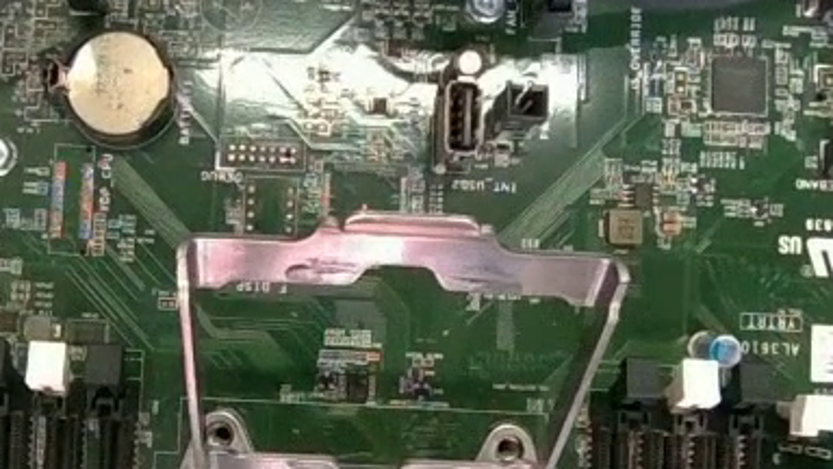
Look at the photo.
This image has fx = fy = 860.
In the robot's view, is the chip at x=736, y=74 wider than 30 mm? Write 1 for yes and 0 for no.
Answer: 0
Please say which way the chip must be moved horizontally for it to be centred in this photo.
Answer: Left
